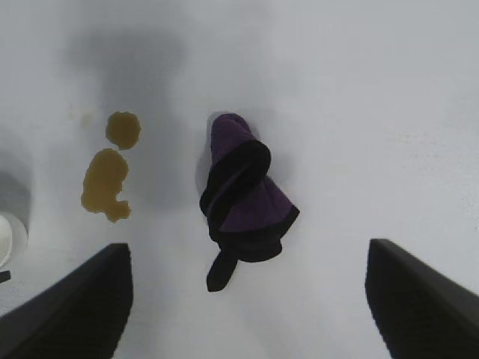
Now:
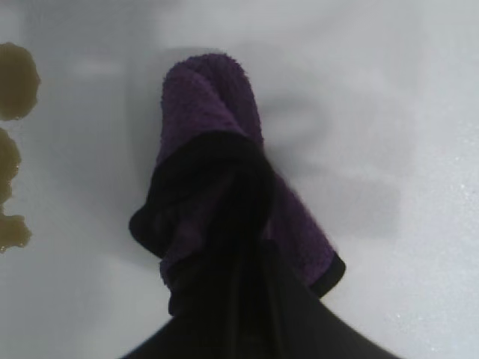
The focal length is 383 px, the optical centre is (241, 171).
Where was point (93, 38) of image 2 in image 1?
[167, 107]
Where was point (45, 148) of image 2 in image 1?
[141, 163]
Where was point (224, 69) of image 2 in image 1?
[230, 117]
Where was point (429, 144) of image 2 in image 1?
[334, 148]
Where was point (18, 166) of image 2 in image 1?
[127, 173]
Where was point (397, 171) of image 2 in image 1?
[320, 163]
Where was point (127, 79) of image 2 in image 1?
[183, 125]
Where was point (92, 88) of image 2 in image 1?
[166, 131]
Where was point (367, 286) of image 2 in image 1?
[312, 228]
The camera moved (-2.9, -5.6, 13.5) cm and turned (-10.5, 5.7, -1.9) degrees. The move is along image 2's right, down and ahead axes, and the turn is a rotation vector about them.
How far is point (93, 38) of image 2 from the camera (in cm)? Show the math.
Match in image 1: (167, 107)
Lens distortion: small
Without the rotation = (167, 107) rotated by (10.5, -5.7, 1.9) degrees = (125, 26)
Disparity in x = 125 - 93 = 32 px
Pixels from centre = 125 - 241 = -116 px
Depth = (focal length * move right - pixels from centre * move ahead) / disparity = (383 * (-2.9) - (-116) * 13.5) / 32 = (-1110.7 - (-1566)) / 32 = 455.3 / 32 = 14.2 cm
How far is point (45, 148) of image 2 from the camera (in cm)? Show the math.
Match in image 1: (141, 163)
Lens distortion: small
Without the rotation = (141, 163) rotated by (10.5, -5.7, 1.9) degrees = (98, 86)
Disparity in y = 86 - 148 = -62 px
Pixels from centre = 86 - 171 = -85 px
Depth = (focal length * move down - pixels from centre * move ahead) / disparity = (383 * (-5.6) - (-85) * 13.5) / (-62) = (-2144.8 - (-1147.5)) / (-62) = -997.3 / (-62) = 16.1 cm
